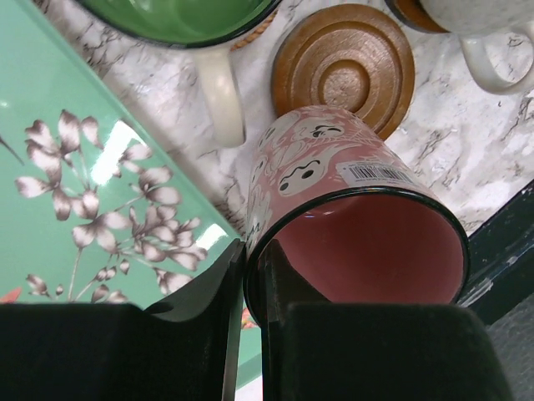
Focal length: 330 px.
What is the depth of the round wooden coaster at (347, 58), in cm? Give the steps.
Real size ≈ 10.5 cm
Edge pixels: (278, 51), (413, 81)
Size in the image = sqrt((413 - 278)^2 + (81 - 51)^2) = 138 px
Distance from the camera = focal length * real size / size in the image = 330 * 10.5 / 138 = 25.1 cm
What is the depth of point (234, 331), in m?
0.107
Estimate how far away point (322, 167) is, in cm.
12.0
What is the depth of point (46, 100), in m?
0.222
